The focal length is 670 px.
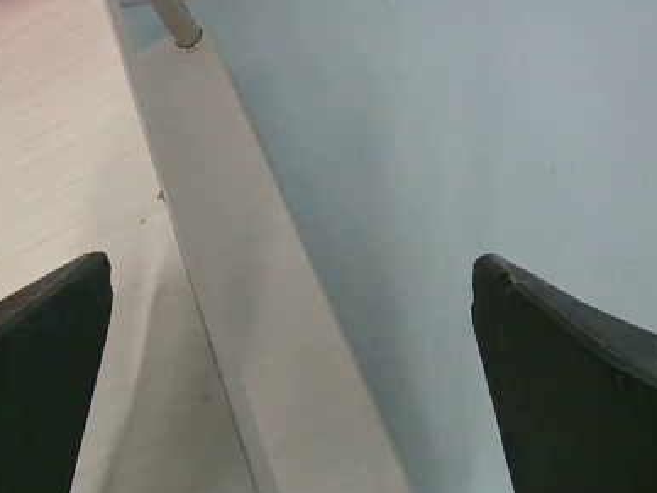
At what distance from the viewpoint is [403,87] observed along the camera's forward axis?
1.943 ft

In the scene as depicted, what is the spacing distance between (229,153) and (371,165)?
4.84 inches

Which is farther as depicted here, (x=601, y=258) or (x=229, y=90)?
(x=229, y=90)

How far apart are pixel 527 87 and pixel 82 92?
1.445ft

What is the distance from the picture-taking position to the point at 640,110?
0.53m

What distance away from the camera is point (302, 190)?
0.58m

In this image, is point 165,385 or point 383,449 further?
point 383,449

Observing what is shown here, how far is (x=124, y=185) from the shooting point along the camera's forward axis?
0.618 feet

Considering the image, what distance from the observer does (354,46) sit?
0.62 m

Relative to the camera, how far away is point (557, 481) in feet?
0.35

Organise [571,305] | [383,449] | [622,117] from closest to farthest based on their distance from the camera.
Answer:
[571,305]
[383,449]
[622,117]

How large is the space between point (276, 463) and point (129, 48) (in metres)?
0.29

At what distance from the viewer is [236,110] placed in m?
0.55

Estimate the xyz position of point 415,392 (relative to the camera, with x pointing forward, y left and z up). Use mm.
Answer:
(488, -62, -103)

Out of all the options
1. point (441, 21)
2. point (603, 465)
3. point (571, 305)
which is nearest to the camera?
point (603, 465)

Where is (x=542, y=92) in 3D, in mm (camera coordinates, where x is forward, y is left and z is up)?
(556, -179, 130)

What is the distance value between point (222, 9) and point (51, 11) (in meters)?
0.49

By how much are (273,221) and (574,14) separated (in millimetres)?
327

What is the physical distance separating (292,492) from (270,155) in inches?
11.73

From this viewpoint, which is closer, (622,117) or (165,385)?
(165,385)

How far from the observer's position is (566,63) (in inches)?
22.05

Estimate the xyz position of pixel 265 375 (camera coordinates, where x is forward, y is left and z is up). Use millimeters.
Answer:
(453, 43, -86)

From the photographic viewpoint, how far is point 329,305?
0.46 metres
